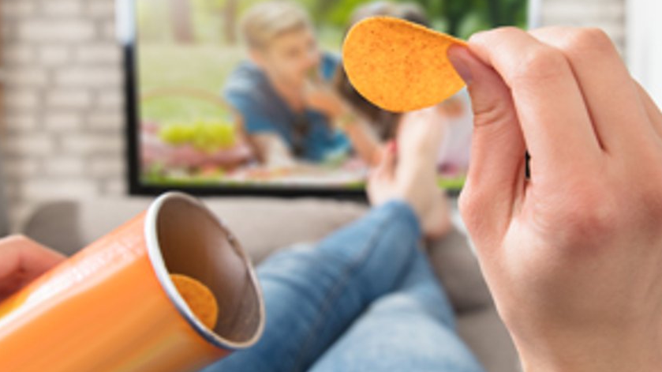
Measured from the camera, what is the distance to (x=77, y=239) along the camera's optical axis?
1.48m

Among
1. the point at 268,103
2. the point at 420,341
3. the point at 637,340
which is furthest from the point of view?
the point at 268,103

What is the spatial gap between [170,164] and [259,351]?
7.08 ft

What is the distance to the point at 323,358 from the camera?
32.8 inches

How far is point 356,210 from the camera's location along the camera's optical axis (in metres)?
1.70

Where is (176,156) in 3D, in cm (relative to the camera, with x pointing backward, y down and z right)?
(-291, -10, -53)

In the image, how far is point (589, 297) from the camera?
37 centimetres

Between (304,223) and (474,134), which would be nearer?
(474,134)

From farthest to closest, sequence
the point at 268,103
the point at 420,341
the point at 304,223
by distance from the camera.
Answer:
the point at 268,103
the point at 304,223
the point at 420,341

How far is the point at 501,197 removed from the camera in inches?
15.7

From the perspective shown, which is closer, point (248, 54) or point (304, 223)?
point (304, 223)

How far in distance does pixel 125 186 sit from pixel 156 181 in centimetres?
19

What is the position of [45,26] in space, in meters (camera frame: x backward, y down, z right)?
(-2.98, -0.56, -1.00)

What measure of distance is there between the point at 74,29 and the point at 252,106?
70 cm

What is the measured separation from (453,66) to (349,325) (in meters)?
0.65

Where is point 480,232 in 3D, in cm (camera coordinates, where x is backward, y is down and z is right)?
(-40, 2, 7)

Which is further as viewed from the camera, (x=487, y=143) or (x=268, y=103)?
(x=268, y=103)

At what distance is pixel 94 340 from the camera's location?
0.47 meters

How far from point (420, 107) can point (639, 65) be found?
9.31ft

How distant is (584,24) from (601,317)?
2.95 m

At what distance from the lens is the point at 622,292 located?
37cm

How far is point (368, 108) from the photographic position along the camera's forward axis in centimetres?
292

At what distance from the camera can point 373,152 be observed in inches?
115
